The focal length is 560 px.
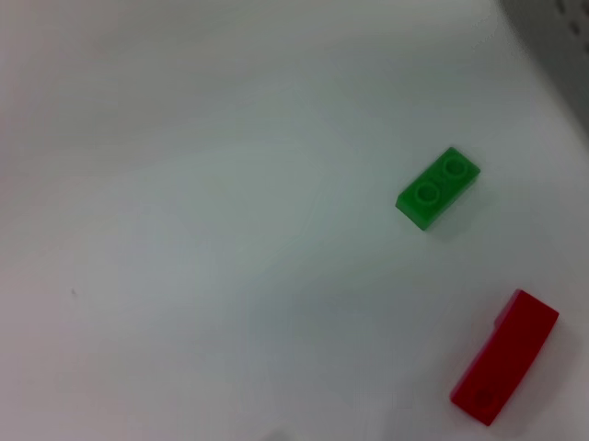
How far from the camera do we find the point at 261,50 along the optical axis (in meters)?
0.256

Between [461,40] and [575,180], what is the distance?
0.260 ft

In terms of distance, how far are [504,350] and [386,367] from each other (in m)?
0.042

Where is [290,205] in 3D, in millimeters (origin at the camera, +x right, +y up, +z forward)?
(-4, 7, 231)

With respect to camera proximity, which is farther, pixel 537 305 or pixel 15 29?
pixel 15 29

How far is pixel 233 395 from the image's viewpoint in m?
0.208

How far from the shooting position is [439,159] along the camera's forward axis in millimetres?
224

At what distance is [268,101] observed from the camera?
0.247 meters

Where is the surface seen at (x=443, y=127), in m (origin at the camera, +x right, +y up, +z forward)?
(0.061, 0.041, 0.239)

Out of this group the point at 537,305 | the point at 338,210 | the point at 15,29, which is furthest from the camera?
the point at 15,29

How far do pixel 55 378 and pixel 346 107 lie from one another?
0.161 meters

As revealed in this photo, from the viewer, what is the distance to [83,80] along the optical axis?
10.02 inches

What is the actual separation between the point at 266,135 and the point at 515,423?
0.149 m

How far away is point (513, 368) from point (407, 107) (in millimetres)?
115

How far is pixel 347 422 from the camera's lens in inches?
8.02

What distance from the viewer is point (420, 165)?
234 mm

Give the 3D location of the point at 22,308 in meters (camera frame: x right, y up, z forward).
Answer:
(-0.110, -0.034, 0.222)

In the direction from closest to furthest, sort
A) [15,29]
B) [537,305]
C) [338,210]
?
[537,305], [338,210], [15,29]

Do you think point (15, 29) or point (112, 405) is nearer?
point (112, 405)

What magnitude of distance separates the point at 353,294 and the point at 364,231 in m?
0.026

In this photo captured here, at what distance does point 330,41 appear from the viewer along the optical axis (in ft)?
0.839

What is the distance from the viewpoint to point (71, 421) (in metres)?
0.208
